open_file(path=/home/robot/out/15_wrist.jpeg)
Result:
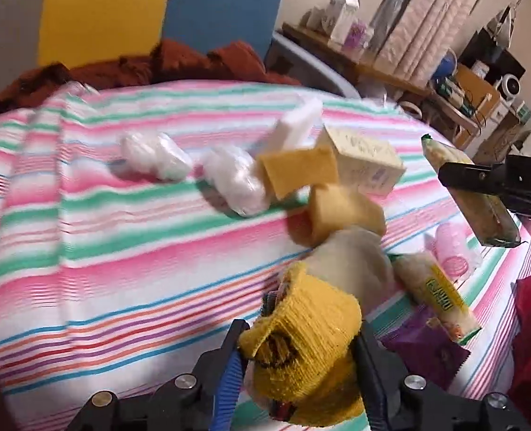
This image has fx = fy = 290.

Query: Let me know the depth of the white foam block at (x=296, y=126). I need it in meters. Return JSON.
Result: {"answer_m": 0.280}
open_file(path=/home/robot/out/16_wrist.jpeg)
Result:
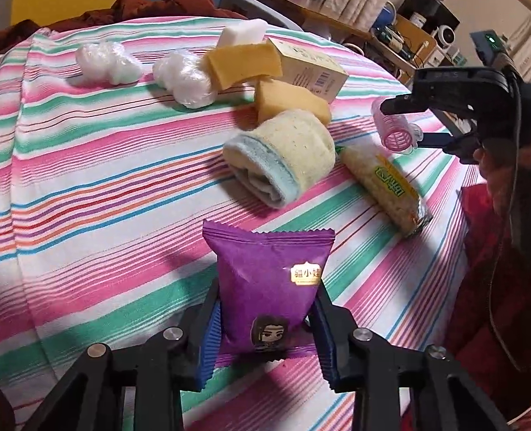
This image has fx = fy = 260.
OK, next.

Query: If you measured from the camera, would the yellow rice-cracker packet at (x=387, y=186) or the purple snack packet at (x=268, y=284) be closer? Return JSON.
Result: {"answer": "purple snack packet"}
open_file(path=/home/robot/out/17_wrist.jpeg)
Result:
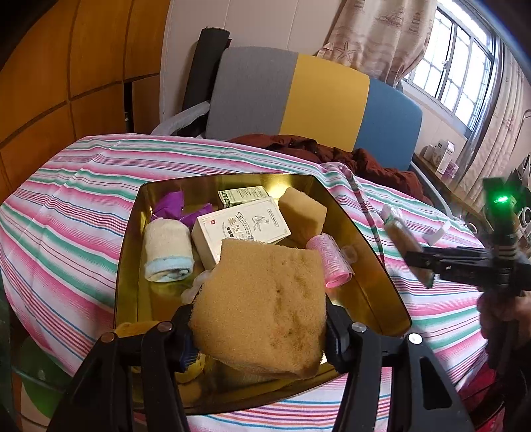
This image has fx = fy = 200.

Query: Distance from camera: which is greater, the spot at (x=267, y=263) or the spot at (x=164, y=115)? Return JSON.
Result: {"answer": "spot at (x=164, y=115)"}
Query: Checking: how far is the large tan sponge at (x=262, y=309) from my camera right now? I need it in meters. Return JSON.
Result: {"answer_m": 0.085}
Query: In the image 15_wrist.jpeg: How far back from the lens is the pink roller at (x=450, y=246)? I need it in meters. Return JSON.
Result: {"answer_m": 0.260}
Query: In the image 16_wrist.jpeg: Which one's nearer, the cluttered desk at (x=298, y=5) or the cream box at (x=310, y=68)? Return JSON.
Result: {"answer": "cream box"}
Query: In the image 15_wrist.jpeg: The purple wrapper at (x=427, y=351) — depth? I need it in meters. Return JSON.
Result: {"answer_m": 0.164}
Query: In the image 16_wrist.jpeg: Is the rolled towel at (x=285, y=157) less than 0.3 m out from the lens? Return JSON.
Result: {"answer": true}
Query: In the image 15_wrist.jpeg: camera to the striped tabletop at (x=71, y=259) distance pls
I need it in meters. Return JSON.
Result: {"answer_m": 0.163}
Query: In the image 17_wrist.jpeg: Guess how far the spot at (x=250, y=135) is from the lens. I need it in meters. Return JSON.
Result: {"answer_m": 0.737}
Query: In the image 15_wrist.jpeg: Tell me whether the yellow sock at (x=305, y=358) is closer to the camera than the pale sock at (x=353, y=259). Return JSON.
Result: {"answer": true}
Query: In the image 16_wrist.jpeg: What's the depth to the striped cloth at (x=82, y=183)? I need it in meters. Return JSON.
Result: {"answer_m": 0.131}
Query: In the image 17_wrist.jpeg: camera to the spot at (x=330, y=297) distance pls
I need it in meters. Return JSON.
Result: {"answer_m": 0.234}
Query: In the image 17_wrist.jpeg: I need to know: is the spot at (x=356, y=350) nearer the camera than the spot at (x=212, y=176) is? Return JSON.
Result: {"answer": true}
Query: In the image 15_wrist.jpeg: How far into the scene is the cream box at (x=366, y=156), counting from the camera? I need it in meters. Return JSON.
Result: {"answer_m": 0.288}
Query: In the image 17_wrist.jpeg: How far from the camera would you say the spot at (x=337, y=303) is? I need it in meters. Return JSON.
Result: {"answer_m": 0.229}
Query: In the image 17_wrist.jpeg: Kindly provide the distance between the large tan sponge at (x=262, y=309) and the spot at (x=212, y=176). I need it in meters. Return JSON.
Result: {"answer_m": 0.242}
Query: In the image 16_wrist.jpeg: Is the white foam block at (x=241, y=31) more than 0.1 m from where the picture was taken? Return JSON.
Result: {"answer": true}
